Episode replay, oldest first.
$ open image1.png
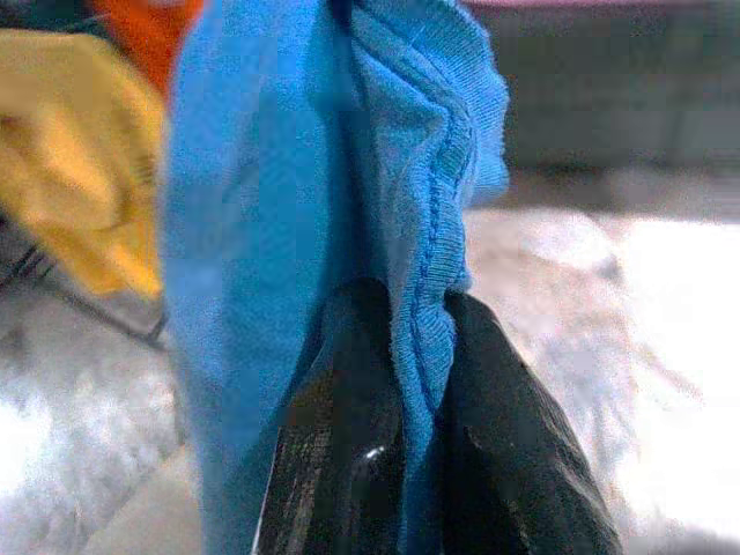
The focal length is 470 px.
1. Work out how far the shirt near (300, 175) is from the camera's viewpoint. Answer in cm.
The shirt near (300, 175) lies at roughly 10 cm from the camera.
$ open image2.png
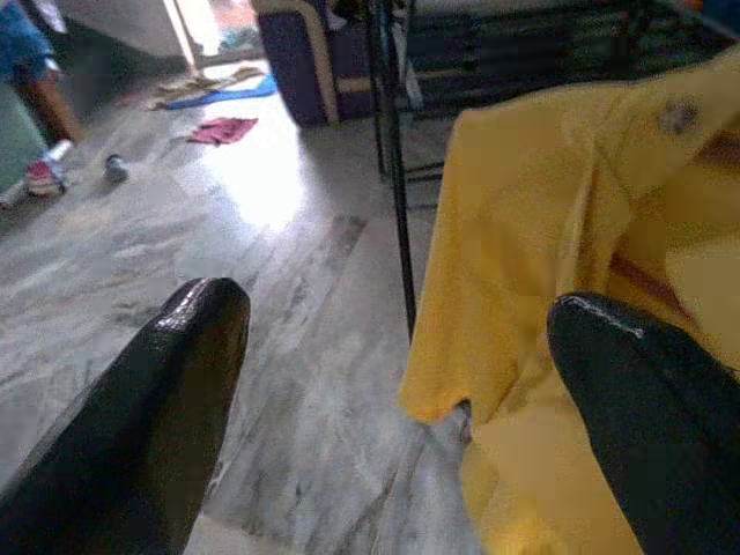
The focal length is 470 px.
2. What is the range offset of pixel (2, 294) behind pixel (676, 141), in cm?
Pixel (2, 294) is farther from the camera than pixel (676, 141) by 111 cm.
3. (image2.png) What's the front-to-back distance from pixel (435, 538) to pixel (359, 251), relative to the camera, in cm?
From the camera, pixel (359, 251) is more distant than pixel (435, 538) by 49 cm.
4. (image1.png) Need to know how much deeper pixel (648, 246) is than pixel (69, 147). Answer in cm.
The depth gap between pixel (69, 147) and the farther pixel (648, 246) is 30 cm.
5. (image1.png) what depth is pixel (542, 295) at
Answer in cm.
Pixel (542, 295) has a depth from the camera of 90 cm.
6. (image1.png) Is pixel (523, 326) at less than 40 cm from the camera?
no
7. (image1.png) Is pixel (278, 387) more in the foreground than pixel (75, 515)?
yes
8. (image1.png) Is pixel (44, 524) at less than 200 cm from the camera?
yes
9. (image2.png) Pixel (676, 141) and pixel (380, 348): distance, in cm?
A straight line from pixel (676, 141) to pixel (380, 348) would be 86 cm long.
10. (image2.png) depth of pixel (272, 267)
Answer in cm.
The depth of pixel (272, 267) is 119 cm.
